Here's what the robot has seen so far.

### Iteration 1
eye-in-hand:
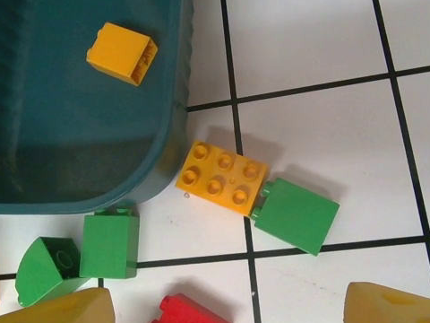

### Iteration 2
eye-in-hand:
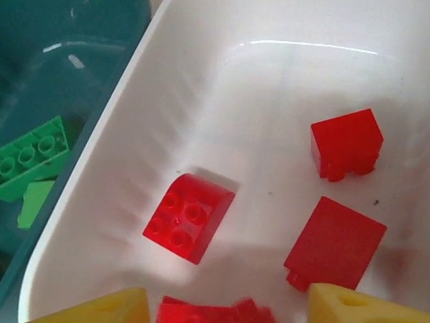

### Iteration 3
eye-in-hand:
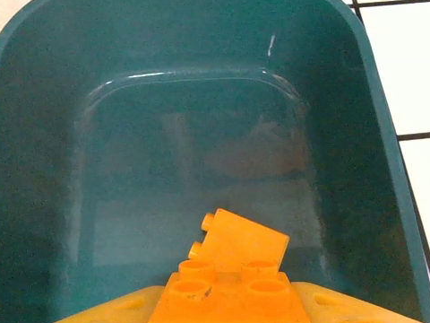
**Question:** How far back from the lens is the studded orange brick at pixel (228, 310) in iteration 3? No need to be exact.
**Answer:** 7 cm, roughly.

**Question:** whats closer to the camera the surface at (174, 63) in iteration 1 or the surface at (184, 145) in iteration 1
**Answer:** The closer one is the surface at (174, 63) in iteration 1.

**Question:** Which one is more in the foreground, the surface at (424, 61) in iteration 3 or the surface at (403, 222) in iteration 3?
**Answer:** The surface at (403, 222) in iteration 3 sits closer.

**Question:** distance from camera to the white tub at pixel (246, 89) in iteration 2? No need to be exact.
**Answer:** About 24 cm from the camera.

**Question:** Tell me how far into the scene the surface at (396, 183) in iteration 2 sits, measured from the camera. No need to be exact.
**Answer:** Maybe 19 cm.

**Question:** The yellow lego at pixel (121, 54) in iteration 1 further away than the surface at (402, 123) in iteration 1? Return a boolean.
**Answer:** true

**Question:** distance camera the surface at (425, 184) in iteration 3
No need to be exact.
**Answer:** It's 20 cm away.

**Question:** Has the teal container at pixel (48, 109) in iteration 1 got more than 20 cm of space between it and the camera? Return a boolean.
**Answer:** true

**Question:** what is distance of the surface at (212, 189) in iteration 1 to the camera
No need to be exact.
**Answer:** It's roughly 21 cm from the lens.

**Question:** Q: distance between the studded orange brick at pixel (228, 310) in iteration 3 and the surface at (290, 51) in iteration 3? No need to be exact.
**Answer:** Estimated: 16 cm.

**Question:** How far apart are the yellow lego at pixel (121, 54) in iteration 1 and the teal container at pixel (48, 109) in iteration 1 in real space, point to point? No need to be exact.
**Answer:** Best guess: 7 cm.

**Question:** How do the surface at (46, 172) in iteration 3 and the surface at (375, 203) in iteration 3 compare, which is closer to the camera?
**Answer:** The surface at (375, 203) in iteration 3, by the look of it.

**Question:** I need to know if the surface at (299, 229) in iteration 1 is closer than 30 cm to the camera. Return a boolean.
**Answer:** true

